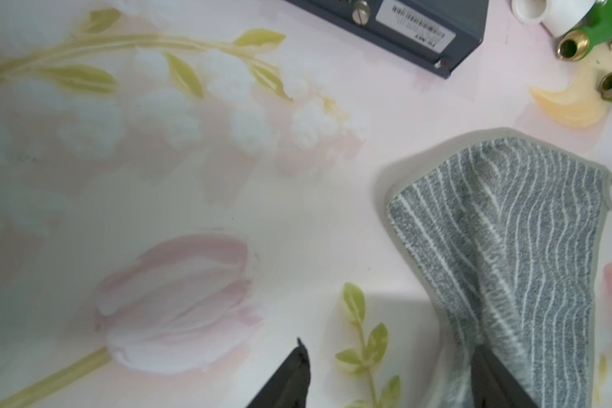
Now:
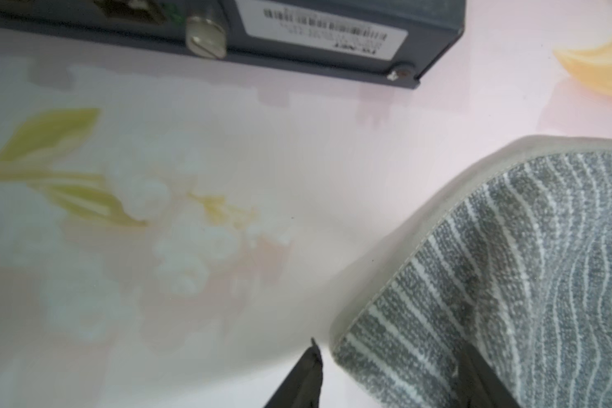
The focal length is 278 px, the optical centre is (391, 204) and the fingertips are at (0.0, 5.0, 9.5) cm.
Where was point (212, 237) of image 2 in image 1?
[324, 121]
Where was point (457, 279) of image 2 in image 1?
[457, 194]
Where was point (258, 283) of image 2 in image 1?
[342, 156]
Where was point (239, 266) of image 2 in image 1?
[334, 142]
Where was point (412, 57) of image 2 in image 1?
[451, 54]
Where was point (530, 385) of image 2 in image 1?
[497, 282]
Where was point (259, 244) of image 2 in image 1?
[347, 134]
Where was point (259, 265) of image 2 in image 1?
[345, 146]
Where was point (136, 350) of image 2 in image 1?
[269, 169]
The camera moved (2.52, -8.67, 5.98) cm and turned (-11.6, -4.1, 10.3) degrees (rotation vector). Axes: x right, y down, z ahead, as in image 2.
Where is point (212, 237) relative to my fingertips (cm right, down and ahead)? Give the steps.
Same point in image 1: (324, 121)
Lens distortion: small
With the camera's turn undone = (324, 121) rotated by (11.6, 4.1, -10.3) degrees = (320, 70)
Parallax in y = 70 - 237 = -167 px
Pixels from centre = 70 - 204 = -134 px
Depth = (focal length * move down - pixels from centre * move ahead) / parallax = (278 * (-8.67) - (-134) * 5.98) / (-167) = (-2410.26 - (-801.32)) / (-167) = -1608.94 / (-167) = 9.6 cm
Right of the camera = (x - centre x) * depth / focal length = (212 - 391) * 9.6 / 278 = -6.2 cm
Down from the camera = (y - centre y) * depth / focal length = (237 - 204) * 9.6 / 278 = 1.1 cm
From the fingertips = (right, down, depth) - fingertips = (-6.2, 1.1, 9.6) - (0.0, 5.0, 9.5) = (-6.2, -3.9, 0.1) cm
If I closed now, would that point be between the fingertips? no
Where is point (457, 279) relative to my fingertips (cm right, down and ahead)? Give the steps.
Same point in image 1: (457, 194)
Lens distortion: small
With the camera's turn undone = (457, 194) rotated by (11.6, 4.1, -10.3) degrees = (473, 122)
Parallax in y = 122 - 279 = -157 px
Pixels from centre = 122 - 204 = -82 px
Depth = (focal length * move down - pixels from centre * move ahead) / parallax = (278 * (-8.67) - (-82) * 5.98) / (-157) = (-2410.26 - (-490.36)) / (-157) = -1919.9 / (-157) = 12.2 cm
Right of the camera: about 2.9 cm
Down from the camera: about 3.1 cm
From the fingertips = (right, down, depth) - fingertips = (2.9, 3.1, 12.2) - (0.0, 5.0, 9.5) = (2.9, -1.9, 2.7) cm
If I closed now, would that point be between the fingertips? no
